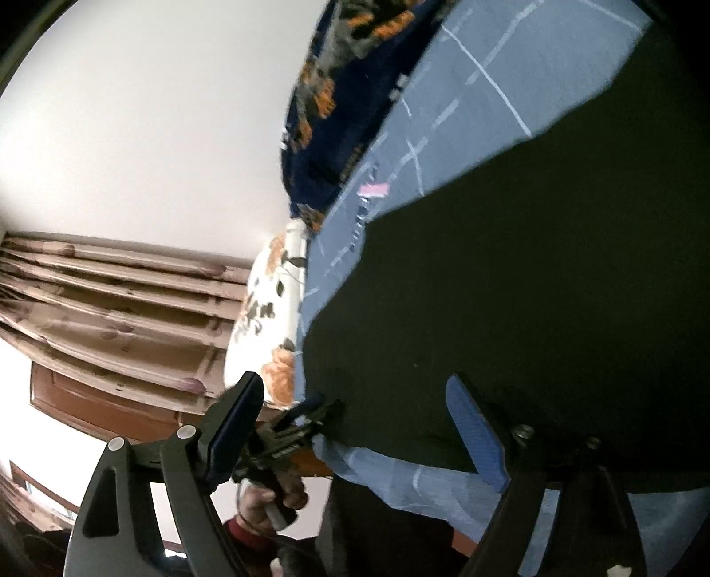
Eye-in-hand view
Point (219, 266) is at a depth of 1.144 meters.
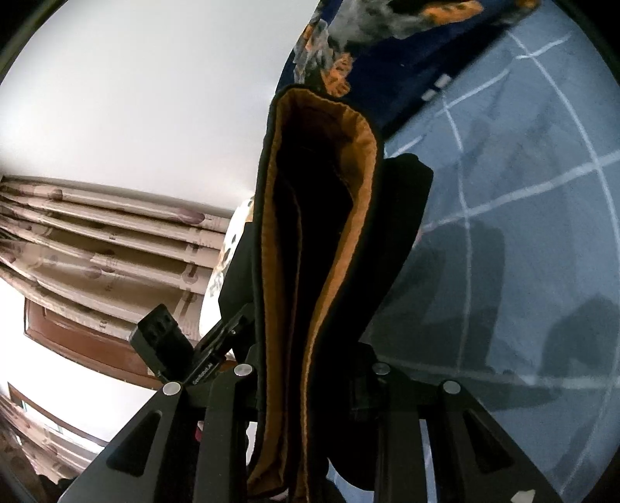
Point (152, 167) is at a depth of 0.764 meters.
